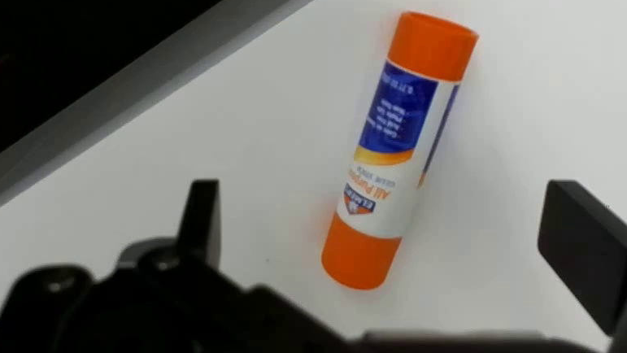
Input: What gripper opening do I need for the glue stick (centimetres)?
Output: 2.5 cm.
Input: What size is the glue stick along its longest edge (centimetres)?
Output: 10.1 cm.
